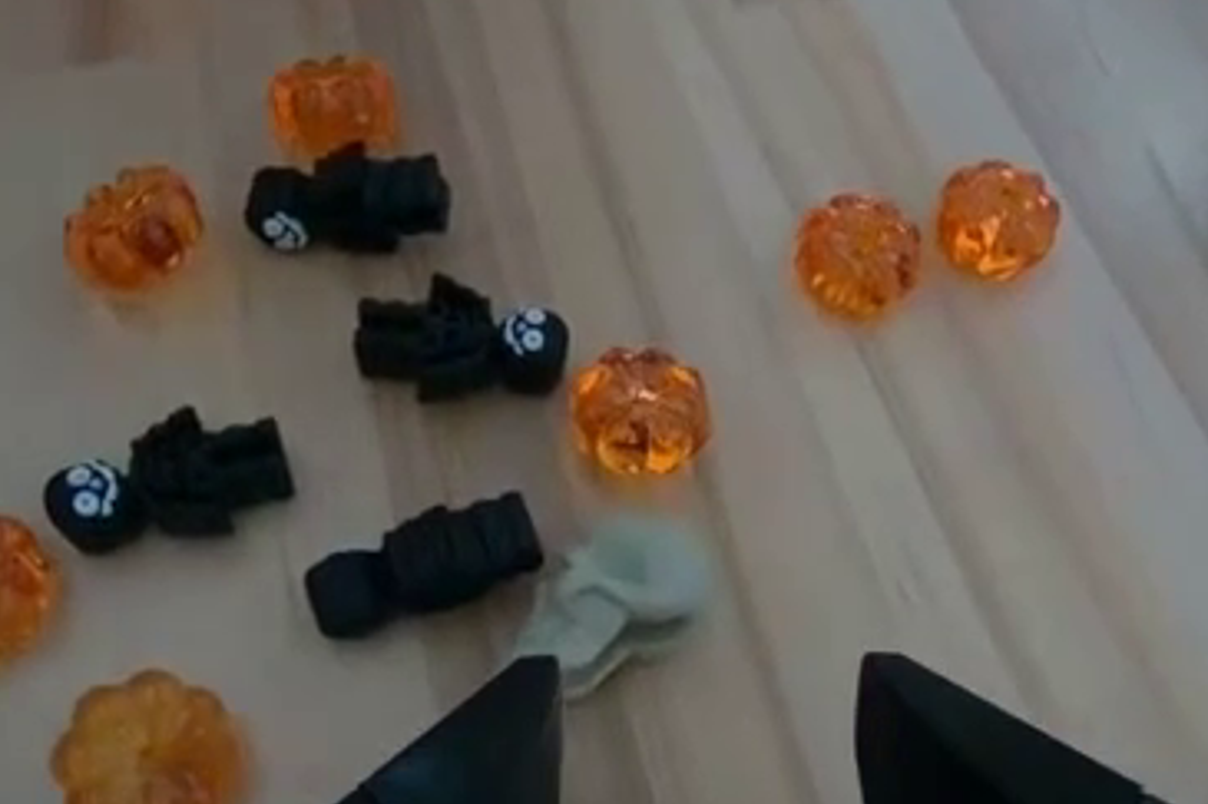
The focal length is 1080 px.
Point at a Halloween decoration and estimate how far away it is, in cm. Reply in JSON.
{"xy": [448, 550], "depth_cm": 15.7}
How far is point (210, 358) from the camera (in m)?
0.181
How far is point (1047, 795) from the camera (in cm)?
7.4
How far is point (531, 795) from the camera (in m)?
0.085
